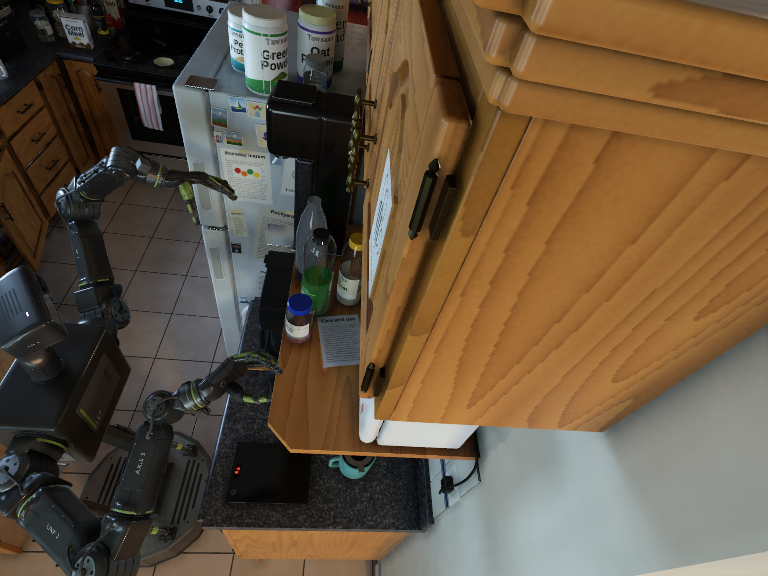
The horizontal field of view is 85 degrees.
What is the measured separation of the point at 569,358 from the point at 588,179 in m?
0.216

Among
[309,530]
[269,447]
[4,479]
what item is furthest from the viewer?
[269,447]

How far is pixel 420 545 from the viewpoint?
52.10 inches

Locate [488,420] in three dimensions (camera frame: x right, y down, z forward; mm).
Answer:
(130, 165, 520)

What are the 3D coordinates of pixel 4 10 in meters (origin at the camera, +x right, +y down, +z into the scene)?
(-2.140, -1.565, 2.357)

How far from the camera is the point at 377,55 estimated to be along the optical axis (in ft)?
2.594

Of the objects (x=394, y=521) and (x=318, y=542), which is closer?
(x=394, y=521)

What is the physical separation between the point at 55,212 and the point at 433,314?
3371 millimetres

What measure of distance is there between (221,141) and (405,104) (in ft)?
3.378

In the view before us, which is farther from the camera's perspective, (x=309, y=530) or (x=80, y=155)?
(x=80, y=155)

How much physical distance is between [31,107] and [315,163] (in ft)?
8.350

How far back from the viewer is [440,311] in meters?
0.345

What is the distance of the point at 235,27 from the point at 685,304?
4.175 ft

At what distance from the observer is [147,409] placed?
837 millimetres

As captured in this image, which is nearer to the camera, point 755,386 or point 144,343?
point 755,386

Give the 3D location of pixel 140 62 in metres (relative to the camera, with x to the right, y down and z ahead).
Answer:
(-1.571, -1.455, 2.697)

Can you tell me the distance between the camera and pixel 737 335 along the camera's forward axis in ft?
1.244

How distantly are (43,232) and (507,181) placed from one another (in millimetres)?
3292

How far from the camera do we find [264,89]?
1.165m

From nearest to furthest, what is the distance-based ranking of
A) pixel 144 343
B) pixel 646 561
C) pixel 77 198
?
pixel 646 561 → pixel 77 198 → pixel 144 343

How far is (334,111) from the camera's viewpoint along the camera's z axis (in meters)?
0.922

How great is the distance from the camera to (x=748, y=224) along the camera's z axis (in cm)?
27.6

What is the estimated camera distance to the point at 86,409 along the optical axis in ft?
3.374
